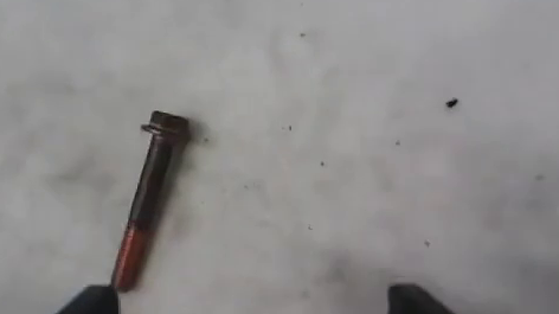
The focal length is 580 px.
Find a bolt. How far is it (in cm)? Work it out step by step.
Position in the image: (171, 129)
Edge pixels: (134, 285), (169, 113)
Size in pixels = √((169 - 134)² + (285 - 113)²) = 176 px
True size ≈ 7.3 cm
Distance = focal length × true size / size in pixels = 580 × 7.3 / 176 = 24.1 cm
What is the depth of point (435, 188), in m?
0.214
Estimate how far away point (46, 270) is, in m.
0.254
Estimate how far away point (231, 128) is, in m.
0.240
